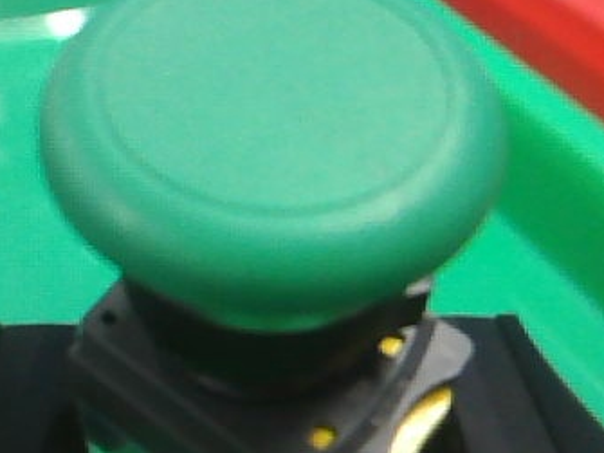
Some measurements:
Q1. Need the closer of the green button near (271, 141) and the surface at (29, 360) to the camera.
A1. The green button near (271, 141).

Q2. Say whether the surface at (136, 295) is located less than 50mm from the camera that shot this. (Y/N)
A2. N.

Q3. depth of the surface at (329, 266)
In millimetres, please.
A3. About 69mm.

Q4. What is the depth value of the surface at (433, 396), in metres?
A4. About 0.095m.

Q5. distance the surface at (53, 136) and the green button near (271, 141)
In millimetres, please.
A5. About 19mm.

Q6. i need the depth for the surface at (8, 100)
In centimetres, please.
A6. About 25.1cm.

